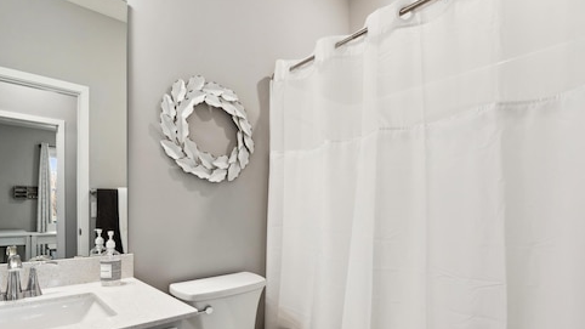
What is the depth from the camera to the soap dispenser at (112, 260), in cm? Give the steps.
Edge pixels: (109, 230), (111, 283)
Physical size parallel to the image plane: about 20.9 cm
Size in the image = sqrt((111 - 109)^2 + (283 - 230)^2) = 53 px
Focal length: about 340 px
Distance = focal length * physical size / size in the image = 340 * 20.9 / 53 = 134.1 cm
